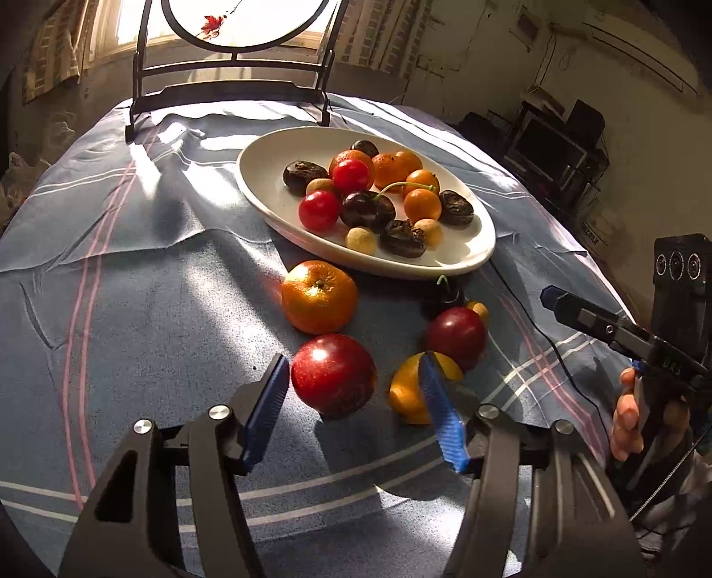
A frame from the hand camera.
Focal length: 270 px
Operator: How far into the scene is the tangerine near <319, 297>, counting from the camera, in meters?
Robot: Its depth is about 0.141 m.
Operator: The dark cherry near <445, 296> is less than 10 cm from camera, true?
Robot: nope
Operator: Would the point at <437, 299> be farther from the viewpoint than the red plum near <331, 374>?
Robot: yep
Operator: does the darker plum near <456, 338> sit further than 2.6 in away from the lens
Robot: yep
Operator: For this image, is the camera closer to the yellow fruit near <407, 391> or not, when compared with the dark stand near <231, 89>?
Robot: yep
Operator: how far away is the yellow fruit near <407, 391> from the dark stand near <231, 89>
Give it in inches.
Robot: roughly 20.5 in
